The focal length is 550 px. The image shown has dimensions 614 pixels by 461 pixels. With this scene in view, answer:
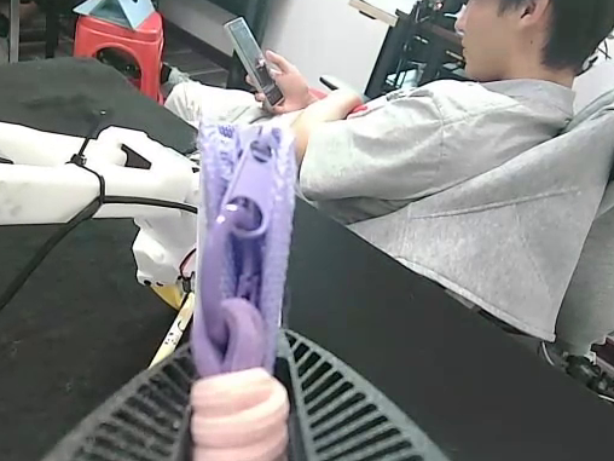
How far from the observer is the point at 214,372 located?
110mm

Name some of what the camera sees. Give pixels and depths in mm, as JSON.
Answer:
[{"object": "pink coiled strap", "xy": [241, 426], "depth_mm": 102}, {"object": "pouch", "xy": [245, 220], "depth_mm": 111}]

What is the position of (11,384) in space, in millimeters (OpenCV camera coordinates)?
(-201, 104, 364)

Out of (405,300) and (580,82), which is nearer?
(405,300)

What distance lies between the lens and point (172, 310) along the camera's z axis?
17.94 inches

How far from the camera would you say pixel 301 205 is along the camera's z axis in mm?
635

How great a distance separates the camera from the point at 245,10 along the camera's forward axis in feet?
8.361

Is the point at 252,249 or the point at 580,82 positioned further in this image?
the point at 580,82

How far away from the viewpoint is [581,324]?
0.766m

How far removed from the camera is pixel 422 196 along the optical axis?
71.2cm

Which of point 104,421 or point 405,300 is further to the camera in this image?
point 405,300

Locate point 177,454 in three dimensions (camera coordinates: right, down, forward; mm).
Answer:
(-23, 39, 95)

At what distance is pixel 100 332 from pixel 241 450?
35.2 cm

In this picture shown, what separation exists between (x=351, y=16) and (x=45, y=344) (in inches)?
90.14

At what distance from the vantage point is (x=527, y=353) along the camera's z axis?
54.2cm

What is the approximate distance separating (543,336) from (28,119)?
0.673 meters

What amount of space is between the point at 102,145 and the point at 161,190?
0.049 m

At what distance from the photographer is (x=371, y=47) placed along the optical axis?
239.8cm
